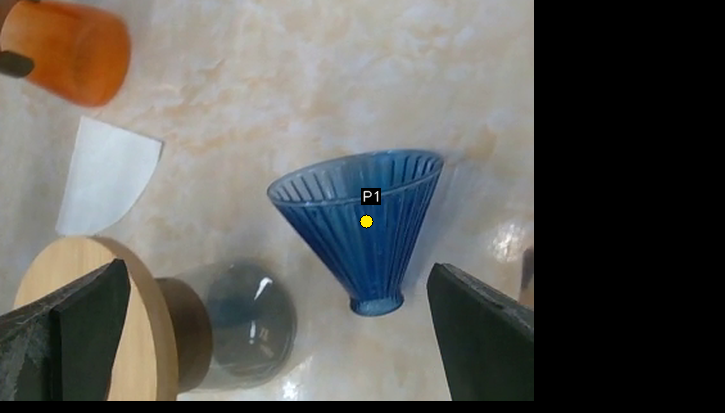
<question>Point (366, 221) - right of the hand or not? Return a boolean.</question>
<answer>true</answer>
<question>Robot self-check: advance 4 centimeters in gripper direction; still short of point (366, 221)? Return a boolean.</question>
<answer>true</answer>
